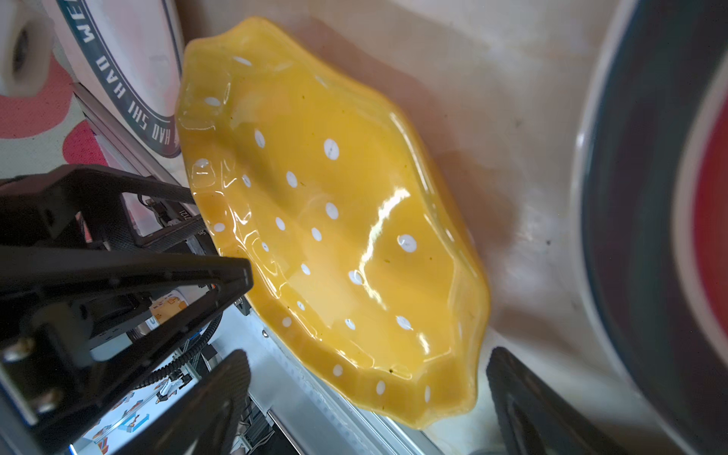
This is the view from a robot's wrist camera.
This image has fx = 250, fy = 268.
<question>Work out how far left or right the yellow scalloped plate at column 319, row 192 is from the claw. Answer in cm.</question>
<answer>left: 2.1cm</answer>
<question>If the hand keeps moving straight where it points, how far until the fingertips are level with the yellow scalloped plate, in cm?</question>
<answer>4.8cm</answer>
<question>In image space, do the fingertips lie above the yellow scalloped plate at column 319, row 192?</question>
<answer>no</answer>
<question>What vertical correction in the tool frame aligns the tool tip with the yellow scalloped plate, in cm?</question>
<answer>up: 4.5cm</answer>
